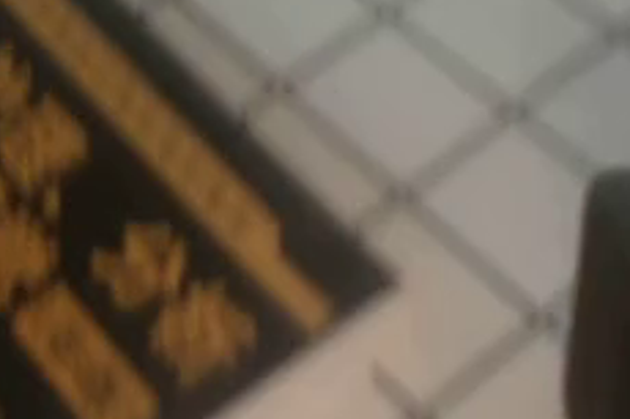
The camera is three hundred sixty-five millimetres above the table.
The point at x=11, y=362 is twenty-seven millimetres above the table.
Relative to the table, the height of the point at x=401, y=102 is zero millimetres.
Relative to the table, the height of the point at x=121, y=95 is twenty-five millimetres.
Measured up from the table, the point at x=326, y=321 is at seventeen millimetres.
